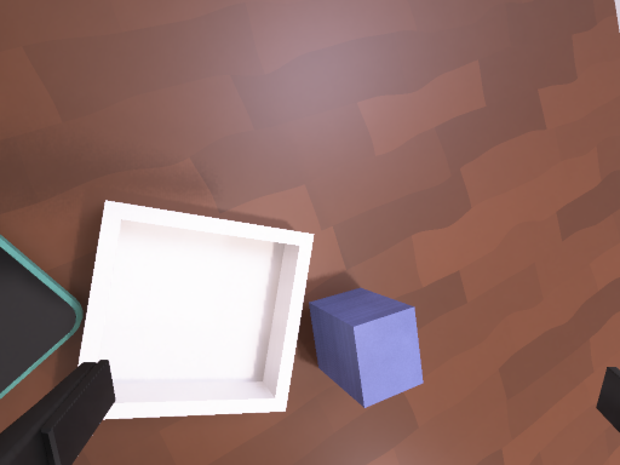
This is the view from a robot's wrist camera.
Compute the depth of the block located at column 367, row 344 in camera coordinates.
Approximately 0.187 m.
The tray located at column 194, row 313 nearer to the lens than the spot at column 9, row 333? Return a boolean.
false
Camera-to-spot at column 244, row 184 range?
Somewhere near 0.209 m.
Need to know if the spot at column 499, row 326 is further from the camera than the spot at column 172, row 338. Return a boolean.
true
please estimate depth for the spot at column 32, row 6
The camera is 0.167 m from the spot at column 32, row 6.
What's the depth to the spot at column 137, row 53?
Close to 0.185 m.
What's the distance to the spot at column 0, row 102 from the camera position?
0.165 m.
How far is the tray located at column 194, row 313 from the spot at column 32, row 6?
Around 0.153 m.
